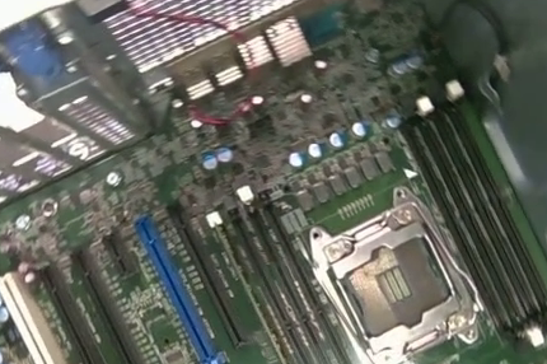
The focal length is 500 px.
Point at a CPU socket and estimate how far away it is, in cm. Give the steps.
Location: (396, 283)
Edges: (366, 221), (426, 346)
Apparent size = √((426 − 366)² + (346 − 221)²) = 139 px
Real size ≈ 8.2 cm
Distance from the camera = focal length × real size ÷ apparent size = 500 × 8.2 ÷ 139 = 29.5 cm
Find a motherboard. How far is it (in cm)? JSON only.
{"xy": [316, 234], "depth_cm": 30.0}
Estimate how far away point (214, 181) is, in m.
0.298
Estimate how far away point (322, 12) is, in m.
0.285
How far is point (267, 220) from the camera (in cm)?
29.6
